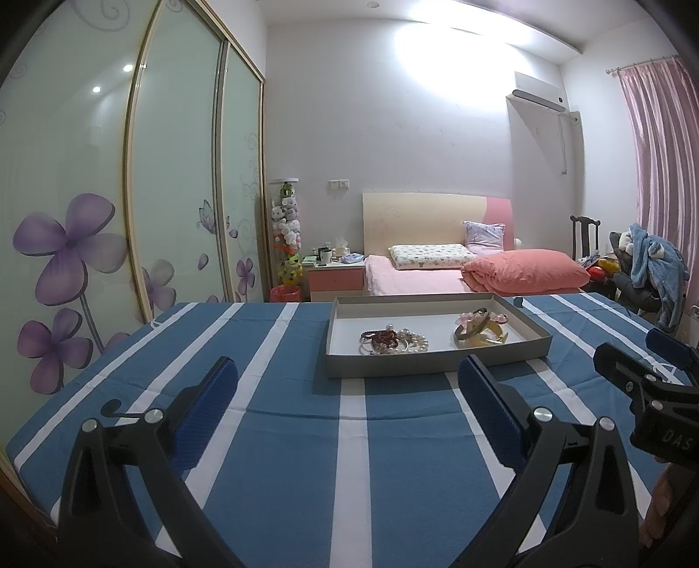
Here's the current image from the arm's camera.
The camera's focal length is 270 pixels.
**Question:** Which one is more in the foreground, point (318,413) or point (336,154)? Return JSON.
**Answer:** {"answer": "point (318,413)"}

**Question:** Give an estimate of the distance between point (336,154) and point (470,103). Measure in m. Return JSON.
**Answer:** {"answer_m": 1.45}

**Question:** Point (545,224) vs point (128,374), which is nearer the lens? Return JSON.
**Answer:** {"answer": "point (128,374)"}

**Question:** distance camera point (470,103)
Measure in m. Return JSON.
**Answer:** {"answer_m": 1.99}

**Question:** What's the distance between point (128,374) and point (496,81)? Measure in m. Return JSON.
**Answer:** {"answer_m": 3.35}

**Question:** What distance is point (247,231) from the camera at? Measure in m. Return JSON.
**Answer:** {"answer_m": 1.93}

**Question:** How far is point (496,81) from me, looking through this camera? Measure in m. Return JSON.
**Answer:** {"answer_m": 1.89}

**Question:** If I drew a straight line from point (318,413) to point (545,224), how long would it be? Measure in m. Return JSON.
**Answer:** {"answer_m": 3.06}

